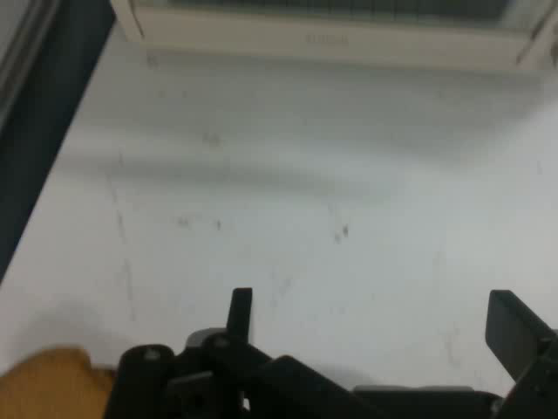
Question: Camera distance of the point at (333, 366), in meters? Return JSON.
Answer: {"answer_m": 0.485}

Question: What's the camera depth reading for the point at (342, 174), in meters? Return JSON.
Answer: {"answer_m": 0.545}

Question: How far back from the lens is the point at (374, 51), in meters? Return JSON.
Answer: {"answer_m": 0.539}

